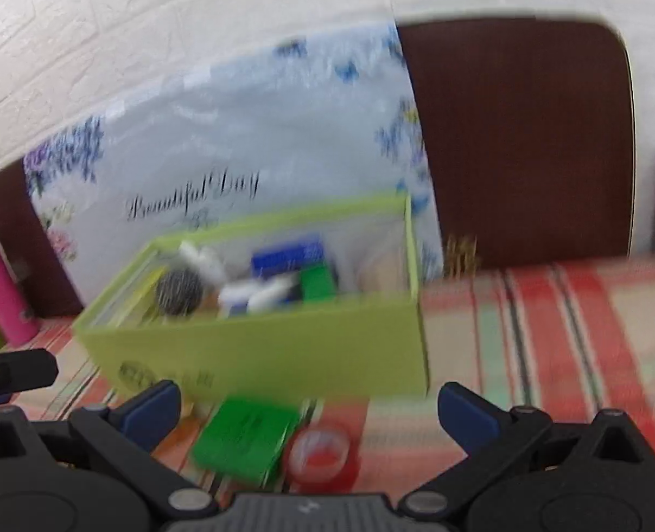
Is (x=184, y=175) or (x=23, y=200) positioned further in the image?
(x=23, y=200)

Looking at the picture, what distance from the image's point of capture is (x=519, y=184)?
1.079 ft

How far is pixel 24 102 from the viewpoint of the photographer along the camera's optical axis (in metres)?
0.389

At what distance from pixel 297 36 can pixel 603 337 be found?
1.162 feet

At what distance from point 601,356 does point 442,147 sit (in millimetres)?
214

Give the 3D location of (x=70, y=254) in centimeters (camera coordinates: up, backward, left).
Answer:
(1.9, -45.9, 34.0)

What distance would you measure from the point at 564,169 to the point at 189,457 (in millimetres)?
390

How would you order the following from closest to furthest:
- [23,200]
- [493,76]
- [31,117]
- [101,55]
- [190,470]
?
[190,470], [493,76], [101,55], [31,117], [23,200]

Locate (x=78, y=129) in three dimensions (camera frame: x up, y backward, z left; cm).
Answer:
(16.1, -37.8, 28.0)

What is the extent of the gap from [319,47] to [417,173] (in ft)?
0.453

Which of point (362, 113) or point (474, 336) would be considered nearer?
point (474, 336)

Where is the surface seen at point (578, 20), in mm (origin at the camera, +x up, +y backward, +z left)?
(214, -248, -218)

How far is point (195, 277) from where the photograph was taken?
33.3cm

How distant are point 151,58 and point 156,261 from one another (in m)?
0.220

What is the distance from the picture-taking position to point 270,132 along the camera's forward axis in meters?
0.348

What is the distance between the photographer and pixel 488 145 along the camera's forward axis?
319 millimetres

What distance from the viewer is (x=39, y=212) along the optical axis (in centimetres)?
43.3

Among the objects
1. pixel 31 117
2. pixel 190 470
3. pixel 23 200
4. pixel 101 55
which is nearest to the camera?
pixel 190 470

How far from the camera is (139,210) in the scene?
0.411 metres

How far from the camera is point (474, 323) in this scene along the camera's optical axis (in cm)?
31.0

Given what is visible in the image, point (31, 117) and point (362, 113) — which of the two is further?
point (31, 117)

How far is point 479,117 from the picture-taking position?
310 mm

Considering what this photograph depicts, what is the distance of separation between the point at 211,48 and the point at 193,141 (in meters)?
0.095
